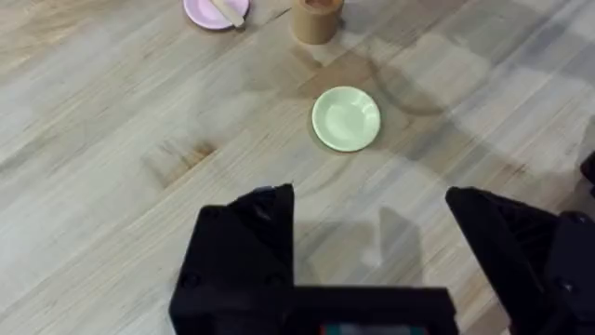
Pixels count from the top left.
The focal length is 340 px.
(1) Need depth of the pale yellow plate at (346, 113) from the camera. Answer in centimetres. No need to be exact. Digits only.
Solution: 40
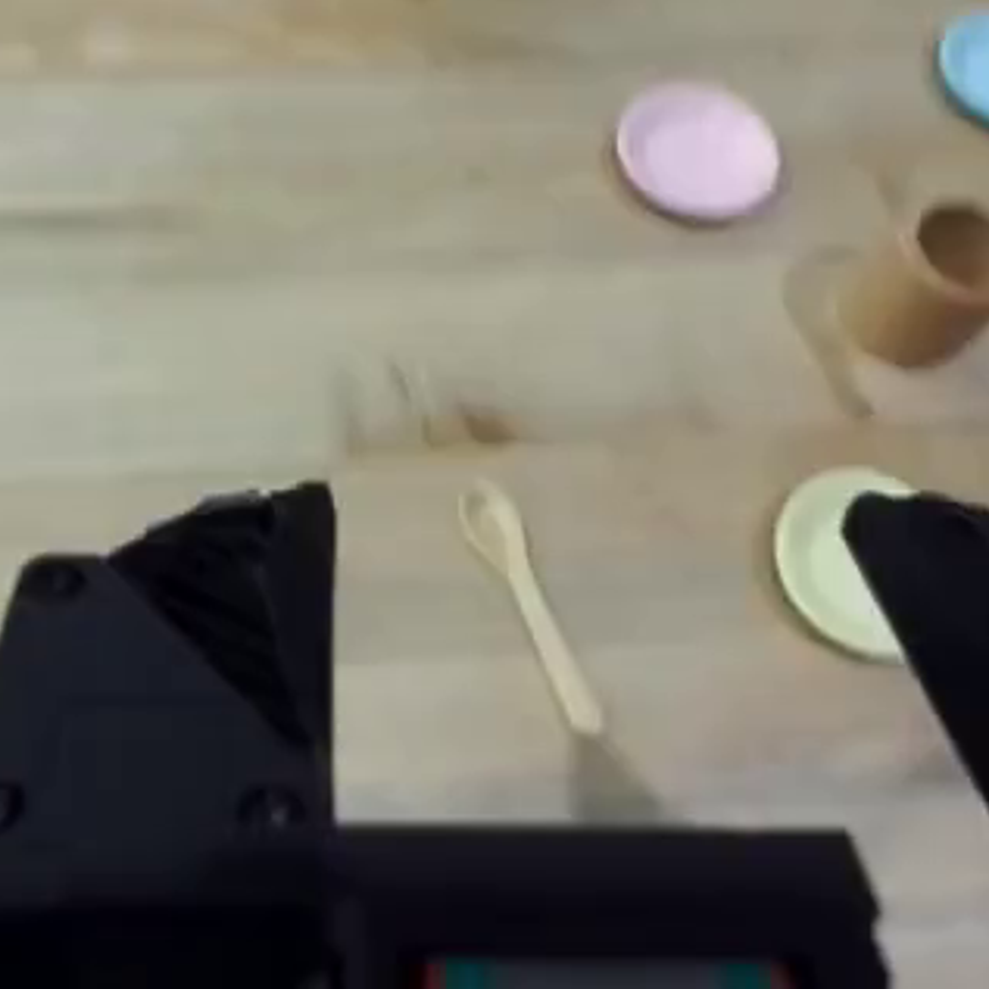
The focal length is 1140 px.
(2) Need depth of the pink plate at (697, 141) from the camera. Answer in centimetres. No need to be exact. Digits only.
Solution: 56
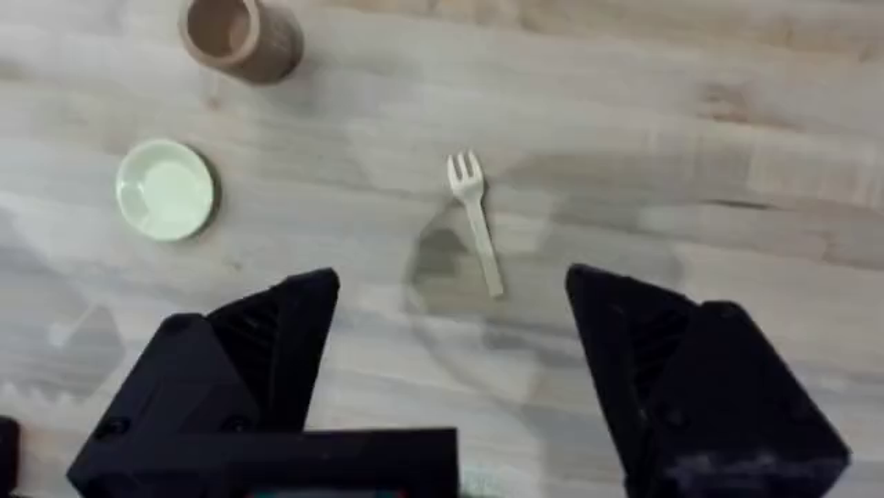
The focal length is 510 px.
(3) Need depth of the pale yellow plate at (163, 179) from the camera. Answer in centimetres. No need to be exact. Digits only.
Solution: 40
